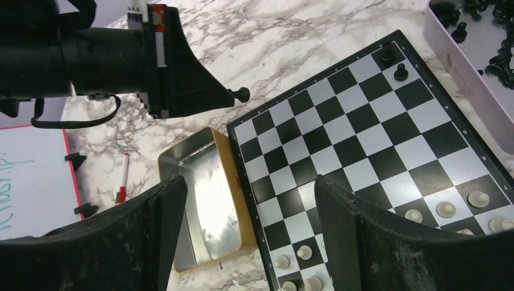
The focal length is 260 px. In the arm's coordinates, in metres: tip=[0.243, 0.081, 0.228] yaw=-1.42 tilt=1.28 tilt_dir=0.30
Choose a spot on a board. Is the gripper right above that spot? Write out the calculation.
Board: at (368, 130)
Going straight down, the gripper lands at: (331, 215)
Offset right in the image ≈ 0.057 m
Offset up in the image ≈ 0.098 m
Image right, in the arm's axes = (cos(yaw), sin(yaw)) = (cos(-1.42), sin(-1.42)) = (0.150, -0.989)
Image up, in the arm's axes = (-sin(yaw), cos(yaw)) = (0.989, 0.150)
Move = offset right × image right + offset up × image up = 0.057 × (0.150, -0.989) + 0.098 × (0.989, 0.150) = (0.105, -0.042) m
New position = tip + move = (0.243, 0.081) + (0.105, -0.042) = (0.348, 0.039) m
Length of the move = √(0.105² + (-0.042)²) = 0.113 m
Lined up (within 0.02 m)? 0.113 ≥ 0.02, so no
